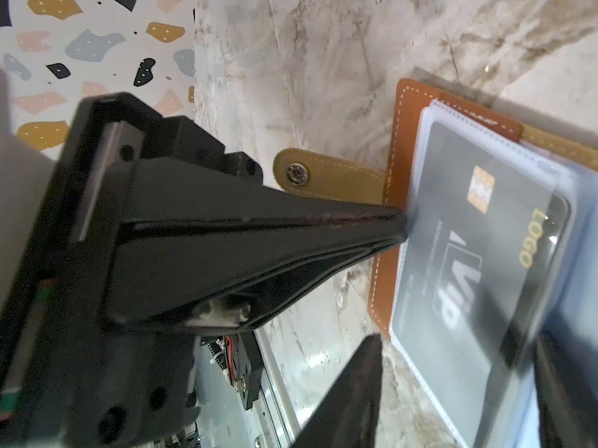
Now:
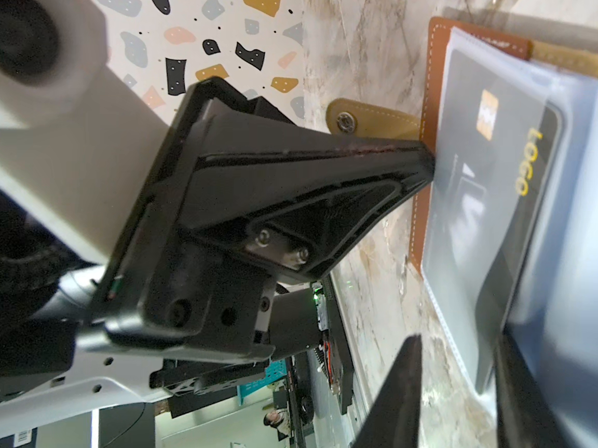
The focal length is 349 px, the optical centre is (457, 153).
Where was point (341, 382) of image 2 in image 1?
[247, 378]
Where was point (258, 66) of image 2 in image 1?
[128, 5]
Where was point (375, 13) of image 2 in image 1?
[322, 8]
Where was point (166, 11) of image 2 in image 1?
out of view
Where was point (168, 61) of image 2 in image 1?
out of view
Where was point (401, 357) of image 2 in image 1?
on the gripper
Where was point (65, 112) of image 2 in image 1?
out of view
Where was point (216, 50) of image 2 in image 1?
out of view
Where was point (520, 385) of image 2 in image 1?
on the gripper
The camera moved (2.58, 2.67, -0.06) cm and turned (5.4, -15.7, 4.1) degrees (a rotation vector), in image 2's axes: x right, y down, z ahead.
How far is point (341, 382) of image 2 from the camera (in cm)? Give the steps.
Match in image 1: (247, 378)
Lens distortion: small, but non-square pixels can throw off triangulation
Depth by eye ≈ 33.3 cm
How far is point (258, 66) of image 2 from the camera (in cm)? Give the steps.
Match in image 1: (128, 5)
Lens distortion: small, but non-square pixels can throw off triangulation
Depth by eye ≈ 56.1 cm
